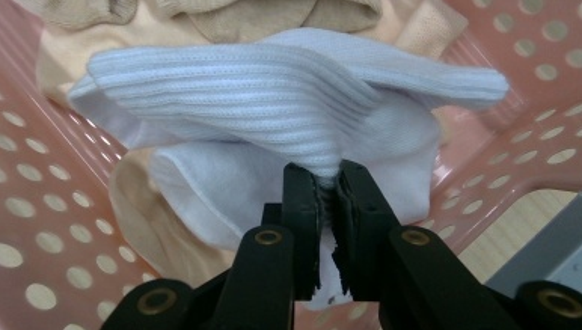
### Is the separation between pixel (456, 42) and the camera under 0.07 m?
no

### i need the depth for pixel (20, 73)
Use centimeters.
15.8 cm

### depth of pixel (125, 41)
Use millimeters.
156 mm

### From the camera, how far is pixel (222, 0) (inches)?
5.8 in

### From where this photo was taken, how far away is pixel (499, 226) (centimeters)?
16.5 cm

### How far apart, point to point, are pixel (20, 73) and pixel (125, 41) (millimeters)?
54 mm

